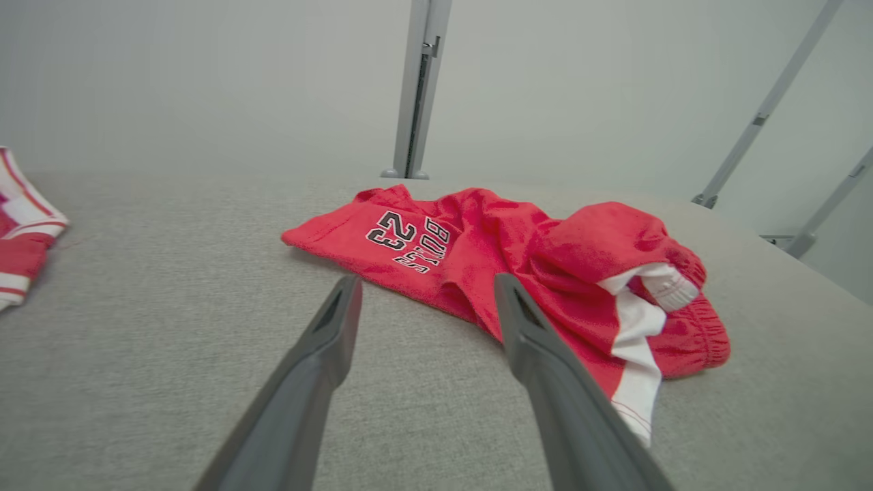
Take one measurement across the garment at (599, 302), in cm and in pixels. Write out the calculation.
Actual size ≈ 28.5 cm
Edge pixels: (392, 187), (714, 366)
Apparent size = sqrt((714 - 392)^2 + (366 - 187)^2) = 368 px
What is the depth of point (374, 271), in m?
0.23
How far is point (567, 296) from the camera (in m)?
0.23
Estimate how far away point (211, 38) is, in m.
0.53
